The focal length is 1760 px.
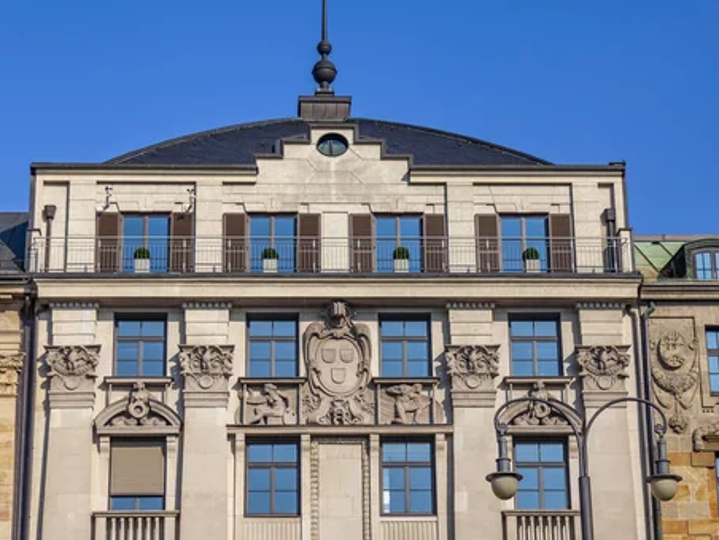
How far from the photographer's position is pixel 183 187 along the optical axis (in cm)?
4631

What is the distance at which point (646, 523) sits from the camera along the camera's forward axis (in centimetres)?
4345

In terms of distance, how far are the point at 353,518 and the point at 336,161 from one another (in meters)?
9.72

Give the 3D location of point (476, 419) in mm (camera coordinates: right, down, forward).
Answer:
(2921, 3736, 43888)

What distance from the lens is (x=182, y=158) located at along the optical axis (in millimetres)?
47498

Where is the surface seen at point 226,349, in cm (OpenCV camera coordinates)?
(-334, 200, 4413)

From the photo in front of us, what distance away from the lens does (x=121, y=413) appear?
143 ft

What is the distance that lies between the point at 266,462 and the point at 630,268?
35.4ft

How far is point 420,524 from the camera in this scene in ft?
141

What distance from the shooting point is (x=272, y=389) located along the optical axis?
43.9 metres

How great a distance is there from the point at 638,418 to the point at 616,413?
64cm

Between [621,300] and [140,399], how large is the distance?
12.5 metres

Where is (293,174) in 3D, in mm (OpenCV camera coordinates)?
(-1749, -2529, 46535)

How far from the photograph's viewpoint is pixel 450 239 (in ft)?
151

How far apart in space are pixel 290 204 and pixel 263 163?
55.3 inches

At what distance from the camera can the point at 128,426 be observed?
4339cm

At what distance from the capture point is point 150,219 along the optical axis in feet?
151

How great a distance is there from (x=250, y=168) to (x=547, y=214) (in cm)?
795
